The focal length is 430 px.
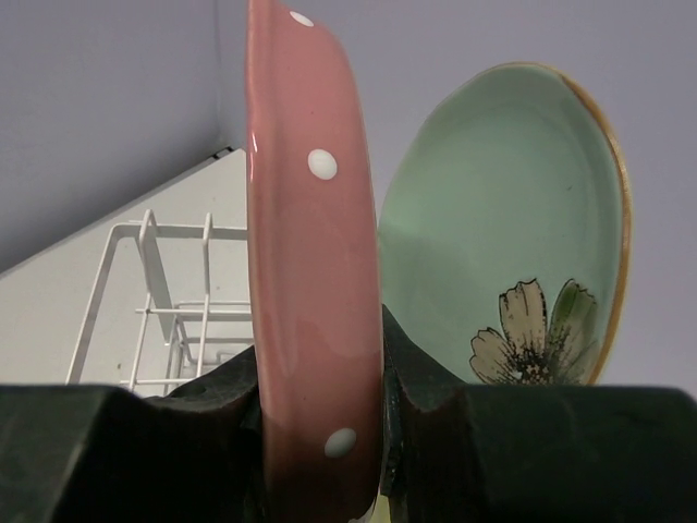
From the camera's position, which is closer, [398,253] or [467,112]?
[467,112]

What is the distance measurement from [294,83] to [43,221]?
598 millimetres

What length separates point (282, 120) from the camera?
3.17 inches

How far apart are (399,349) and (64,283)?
21.26 inches

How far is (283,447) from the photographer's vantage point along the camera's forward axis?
0.071 metres

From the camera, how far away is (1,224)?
0.500 meters

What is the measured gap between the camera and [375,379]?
0.078 m

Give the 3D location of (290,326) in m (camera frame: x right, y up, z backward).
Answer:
(-0.011, -0.011, -0.071)

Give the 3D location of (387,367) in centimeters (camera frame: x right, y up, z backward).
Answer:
(0.6, -2.3, -9.0)

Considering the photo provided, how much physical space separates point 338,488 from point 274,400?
0.073 feet

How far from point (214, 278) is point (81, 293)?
152 millimetres

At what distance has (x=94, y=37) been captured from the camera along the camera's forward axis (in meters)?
0.459

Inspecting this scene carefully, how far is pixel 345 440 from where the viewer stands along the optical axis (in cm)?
7.5

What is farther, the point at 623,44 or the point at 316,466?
the point at 623,44

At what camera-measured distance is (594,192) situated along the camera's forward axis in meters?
0.151

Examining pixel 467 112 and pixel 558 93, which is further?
pixel 467 112

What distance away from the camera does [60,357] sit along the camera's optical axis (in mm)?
456

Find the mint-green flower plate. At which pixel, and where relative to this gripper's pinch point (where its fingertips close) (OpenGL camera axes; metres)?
(490, 229), offset (0.072, 0.033, -0.064)
